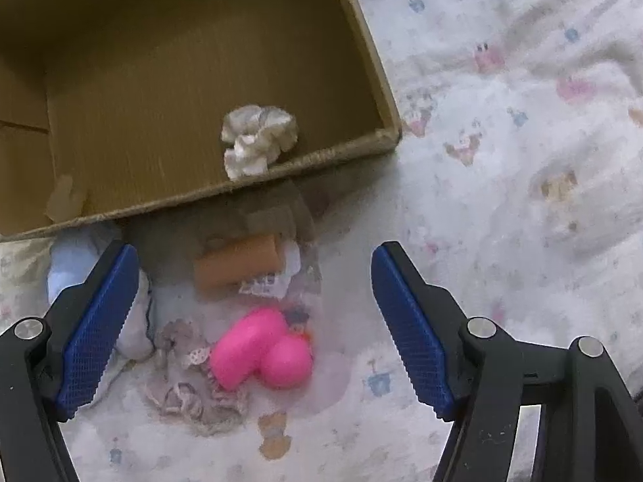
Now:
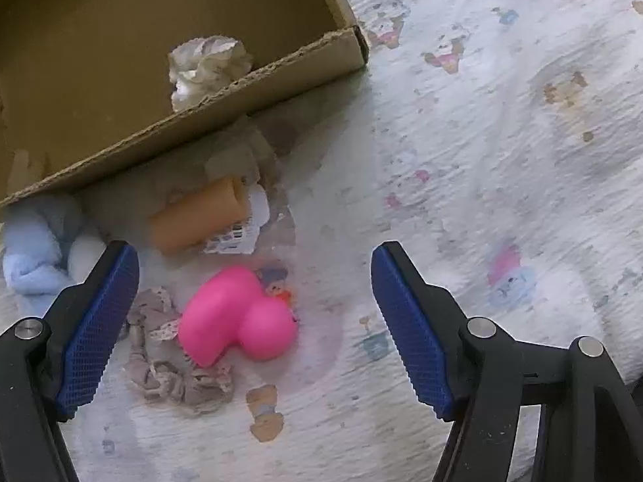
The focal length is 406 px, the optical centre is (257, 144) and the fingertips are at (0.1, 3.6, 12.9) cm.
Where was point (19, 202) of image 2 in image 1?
[77, 227]
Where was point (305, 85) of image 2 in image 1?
[343, 161]
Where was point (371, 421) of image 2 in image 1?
[370, 446]
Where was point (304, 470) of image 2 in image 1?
out of view
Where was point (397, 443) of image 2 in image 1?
[390, 465]
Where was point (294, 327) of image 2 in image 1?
[310, 363]
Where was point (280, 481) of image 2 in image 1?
out of view
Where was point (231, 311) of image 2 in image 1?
[261, 344]
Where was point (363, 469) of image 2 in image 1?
out of view
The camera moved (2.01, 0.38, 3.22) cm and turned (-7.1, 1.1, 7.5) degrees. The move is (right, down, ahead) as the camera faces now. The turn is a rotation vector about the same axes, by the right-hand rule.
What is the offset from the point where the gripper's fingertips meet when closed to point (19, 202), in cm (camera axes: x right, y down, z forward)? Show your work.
In image 1: (77, 227)
Lens distortion: too large to triangulate
Depth ≈ 18.3 cm
Right of the camera ≈ -12.4 cm
Down from the camera ≈ 3.0 cm
From the fingertips = (right, down, depth) − fingertips = (-12.4, 3.0, 18.3) − (0.1, 3.6, 12.9) = (-12.5, -0.6, 5.4) cm
Would closing now pinch that exact spot? no
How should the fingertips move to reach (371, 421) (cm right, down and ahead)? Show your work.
In image 1: (370, 446)
Lens distortion: too large to triangulate
Depth ≈ 12.6 cm
Right of the camera ≈ 4.4 cm
Down from the camera ≈ 10.8 cm
From the fingertips = (right, down, depth) − fingertips = (4.4, 10.8, 12.6) − (0.1, 3.6, 12.9) = (4.3, 7.2, -0.3) cm
Would closing now pinch that exact spot? no
